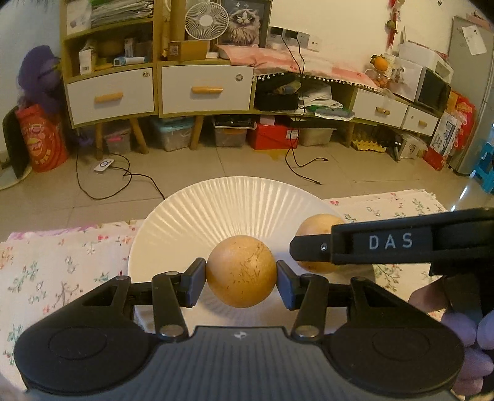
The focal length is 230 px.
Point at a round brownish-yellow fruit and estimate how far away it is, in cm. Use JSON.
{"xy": [240, 266], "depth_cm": 12.8}
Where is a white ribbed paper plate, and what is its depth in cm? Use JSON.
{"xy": [208, 212], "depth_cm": 23.1}
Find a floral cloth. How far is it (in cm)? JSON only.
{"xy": [47, 269], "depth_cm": 17.5}
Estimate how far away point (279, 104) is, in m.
0.902
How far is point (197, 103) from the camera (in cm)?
83.3
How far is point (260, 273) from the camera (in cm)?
12.9
